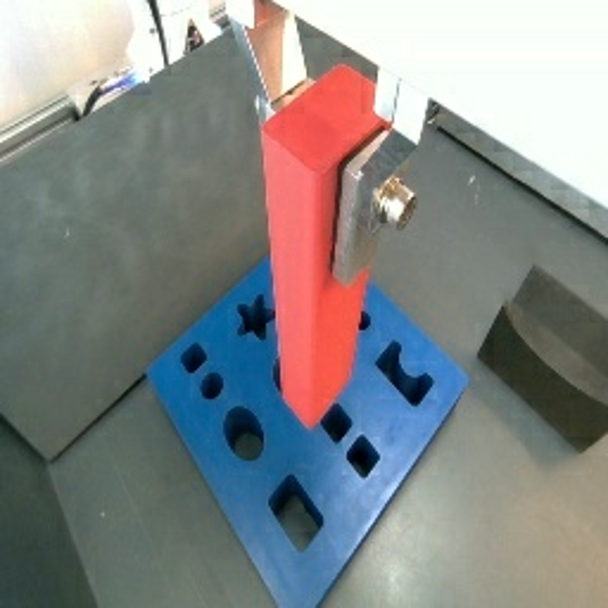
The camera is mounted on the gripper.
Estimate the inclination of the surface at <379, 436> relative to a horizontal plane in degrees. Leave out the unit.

0

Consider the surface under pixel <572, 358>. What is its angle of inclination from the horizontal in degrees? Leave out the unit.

31

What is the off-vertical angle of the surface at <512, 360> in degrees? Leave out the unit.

0

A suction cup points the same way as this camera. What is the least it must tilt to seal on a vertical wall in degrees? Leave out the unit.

54

